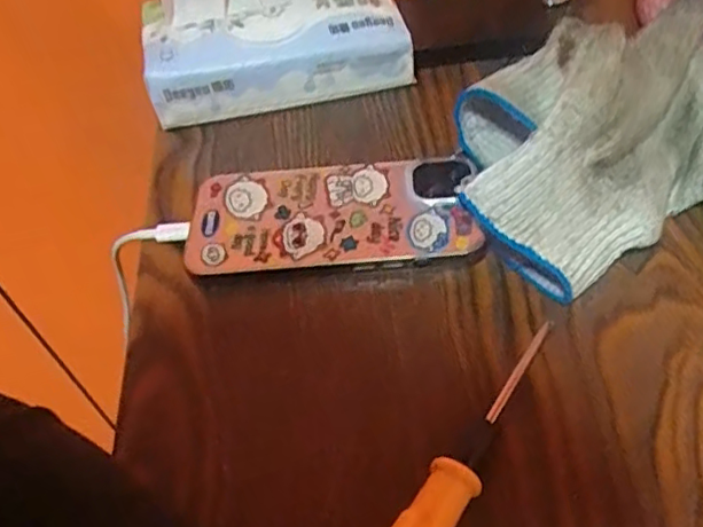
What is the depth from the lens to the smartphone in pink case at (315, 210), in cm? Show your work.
Edges: (183, 248), (480, 227)
Actual size across the line of sight ≈ 14.7 cm
Apparent size = √((480 − 183)² + (248 − 227)²) = 298 px
Focal length ≈ 680 px
Distance from the camera = focal length × actual size ÷ apparent size = 680 × 14.7 ÷ 298 = 33.5 cm
